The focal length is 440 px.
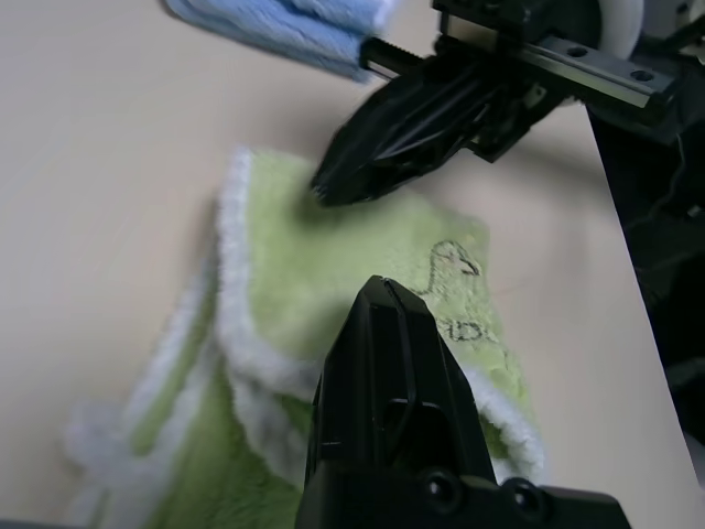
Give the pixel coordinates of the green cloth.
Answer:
(286, 309)

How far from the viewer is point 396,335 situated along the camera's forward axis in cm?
9.5

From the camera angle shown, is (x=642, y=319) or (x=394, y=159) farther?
(x=642, y=319)

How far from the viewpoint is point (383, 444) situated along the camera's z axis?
0.07 m

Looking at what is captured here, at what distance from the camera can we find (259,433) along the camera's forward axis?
131mm

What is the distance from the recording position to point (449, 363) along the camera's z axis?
93 mm

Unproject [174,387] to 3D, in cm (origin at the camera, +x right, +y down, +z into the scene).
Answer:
(-5.9, 4.0, 14.3)

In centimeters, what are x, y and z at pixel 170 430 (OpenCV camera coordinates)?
(-5.6, 5.1, 13.5)

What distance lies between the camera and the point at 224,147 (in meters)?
0.23

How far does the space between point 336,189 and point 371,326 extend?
68 mm

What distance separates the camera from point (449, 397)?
0.271 feet

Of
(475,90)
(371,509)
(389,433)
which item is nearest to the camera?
(371,509)

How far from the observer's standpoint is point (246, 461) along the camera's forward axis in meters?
0.13

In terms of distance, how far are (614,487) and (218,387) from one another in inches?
5.67

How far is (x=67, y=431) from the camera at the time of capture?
0.13 meters

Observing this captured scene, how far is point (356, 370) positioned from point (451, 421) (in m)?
0.02

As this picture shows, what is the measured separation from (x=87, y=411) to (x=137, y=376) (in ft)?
0.06
